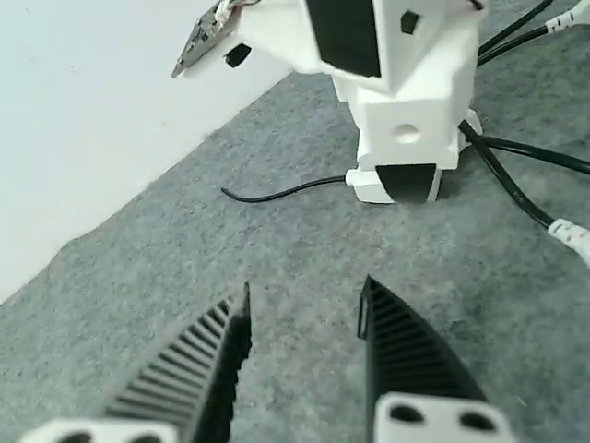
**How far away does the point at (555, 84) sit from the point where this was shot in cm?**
roughly 26.0 centimetres

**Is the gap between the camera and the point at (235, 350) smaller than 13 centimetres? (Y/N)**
Y

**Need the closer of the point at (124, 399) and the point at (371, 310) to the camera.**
the point at (124, 399)

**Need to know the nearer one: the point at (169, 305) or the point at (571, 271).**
the point at (571, 271)

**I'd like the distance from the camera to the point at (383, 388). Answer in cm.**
roughly 8.4 centimetres

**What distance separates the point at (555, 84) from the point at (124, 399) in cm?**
roughly 29.2 centimetres

